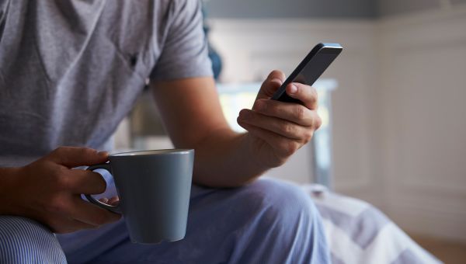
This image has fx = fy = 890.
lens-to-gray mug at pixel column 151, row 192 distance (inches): 36.7
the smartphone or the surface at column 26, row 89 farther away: surface at column 26, row 89
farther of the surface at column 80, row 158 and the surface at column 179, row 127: surface at column 179, row 127
